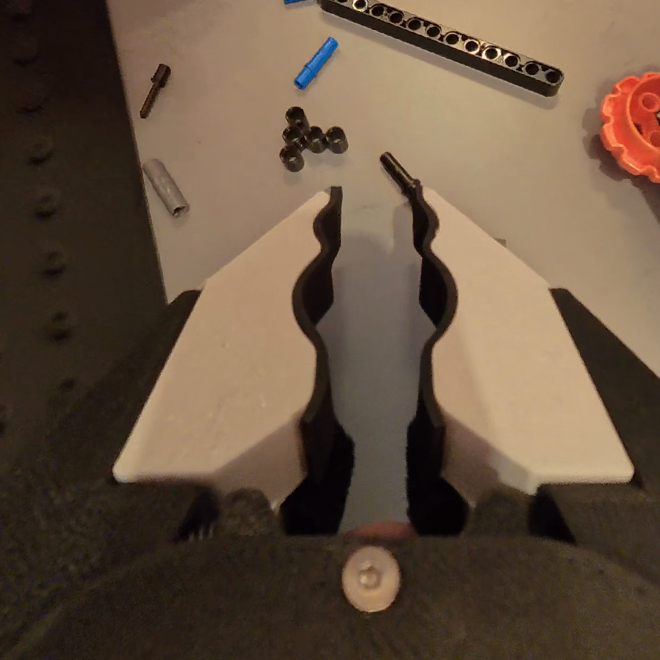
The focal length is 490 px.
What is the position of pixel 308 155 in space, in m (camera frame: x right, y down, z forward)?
(-0.007, -0.068, 0.179)

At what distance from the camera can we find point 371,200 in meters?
0.173

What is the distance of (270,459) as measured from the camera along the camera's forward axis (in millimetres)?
72

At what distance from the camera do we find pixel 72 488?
0.069 meters

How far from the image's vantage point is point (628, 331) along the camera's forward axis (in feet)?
0.498

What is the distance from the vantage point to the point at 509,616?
51 mm

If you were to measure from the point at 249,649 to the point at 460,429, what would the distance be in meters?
0.035

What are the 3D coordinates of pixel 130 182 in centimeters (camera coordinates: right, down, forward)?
(-7.3, -5.7, 18.3)

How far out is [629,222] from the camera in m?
0.154

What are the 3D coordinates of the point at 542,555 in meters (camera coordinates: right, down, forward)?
(0.023, 0.023, 0.055)

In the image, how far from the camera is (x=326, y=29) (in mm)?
184

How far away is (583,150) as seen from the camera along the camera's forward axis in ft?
0.522

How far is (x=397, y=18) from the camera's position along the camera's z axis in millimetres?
174
